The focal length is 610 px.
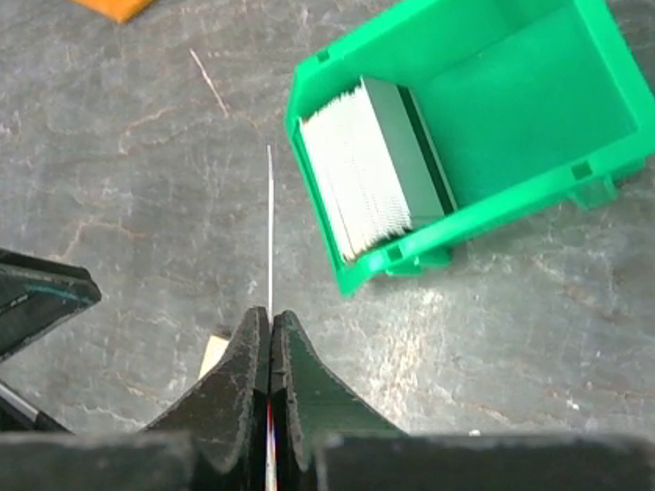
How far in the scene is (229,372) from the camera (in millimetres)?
102

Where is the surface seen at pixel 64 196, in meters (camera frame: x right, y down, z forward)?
(-0.234, -0.044, 0.528)

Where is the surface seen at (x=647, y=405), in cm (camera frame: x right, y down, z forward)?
(15.9, 8.0, 31.6)

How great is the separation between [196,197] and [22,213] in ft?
0.689

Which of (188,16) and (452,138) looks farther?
(188,16)

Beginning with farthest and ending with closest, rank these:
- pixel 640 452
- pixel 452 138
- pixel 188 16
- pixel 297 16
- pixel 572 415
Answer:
pixel 188 16 → pixel 297 16 → pixel 452 138 → pixel 572 415 → pixel 640 452

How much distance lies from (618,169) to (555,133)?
0.087 meters

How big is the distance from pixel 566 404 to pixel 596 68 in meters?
0.178

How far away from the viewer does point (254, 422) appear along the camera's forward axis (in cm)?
8.3

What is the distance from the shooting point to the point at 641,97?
25.5cm

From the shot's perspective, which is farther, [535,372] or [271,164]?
[271,164]

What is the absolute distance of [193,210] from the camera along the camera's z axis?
459mm

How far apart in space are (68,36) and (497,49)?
1.274 feet

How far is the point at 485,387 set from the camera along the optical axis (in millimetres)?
352

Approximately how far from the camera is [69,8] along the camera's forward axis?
54.3 centimetres

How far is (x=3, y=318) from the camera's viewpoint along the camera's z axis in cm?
32.2

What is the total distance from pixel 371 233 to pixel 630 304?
0.136m

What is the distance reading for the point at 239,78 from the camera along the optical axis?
0.447 metres

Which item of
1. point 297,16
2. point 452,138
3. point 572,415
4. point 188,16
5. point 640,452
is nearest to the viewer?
point 640,452

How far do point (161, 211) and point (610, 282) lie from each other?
316mm

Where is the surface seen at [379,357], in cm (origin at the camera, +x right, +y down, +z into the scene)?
(3.1, 6.9, 38.2)

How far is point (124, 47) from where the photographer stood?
19.91 inches

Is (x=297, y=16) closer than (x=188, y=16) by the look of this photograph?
Yes
